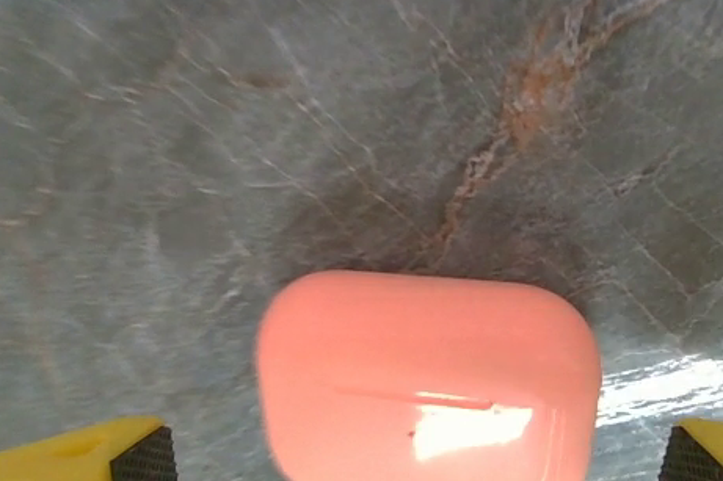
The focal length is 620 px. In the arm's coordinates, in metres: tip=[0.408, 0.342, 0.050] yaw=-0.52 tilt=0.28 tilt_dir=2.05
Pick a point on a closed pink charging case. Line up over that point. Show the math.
Closed pink charging case: pixel (424, 392)
Where the gripper would land: (428, 417)
Offset right in the image ≈ -0.002 m
Offset up in the image ≈ 0.005 m
Image right, in the arm's axes = (cos(yaw), sin(yaw)) = (cos(-0.52), sin(-0.52)) = (0.868, -0.497)
Image up, in the arm's axes = (-sin(yaw), cos(yaw)) = (0.497, 0.868)
Move = offset right × image right + offset up × image up = -0.002 × (0.868, -0.497) + 0.005 × (0.497, 0.868) = (0.001, 0.005) m
Target = tip + move = (0.408, 0.342) + (0.001, 0.005) = (0.409, 0.347) m
Distance to move = √(0.001² + 0.005²) = 0.005 m
Lined up to begin with (within 0.02 m)? 0.005 < 0.02, so yes
